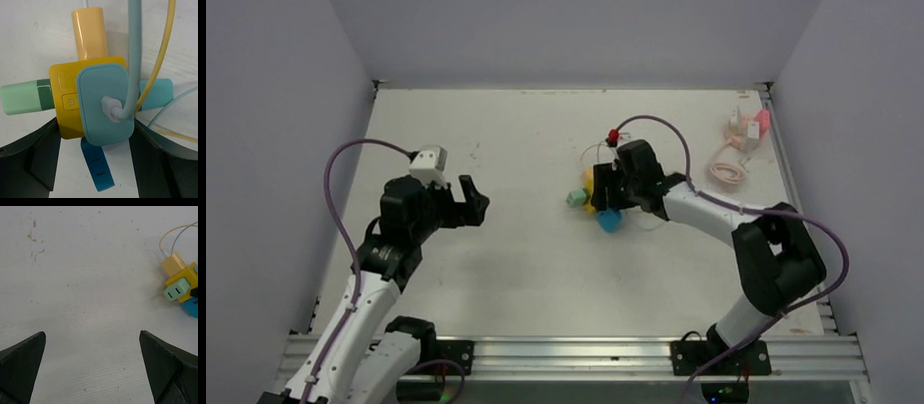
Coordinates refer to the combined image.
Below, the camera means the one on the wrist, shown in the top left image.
| the yellow socket cube at (68, 103) left/right from fingers | left: 20 millimetres |
| the mint-green plug at (23, 99) from gripper fingertips | 65 millimetres |
| fingers to the pale orange plug at (89, 35) forward along the tool axis | 44 millimetres |
| the teal plug at (104, 103) lateral offset from jaws | right: 6 millimetres |
| end effector lateral offset to the pale orange plug at (89, 35) | left: 5 millimetres |
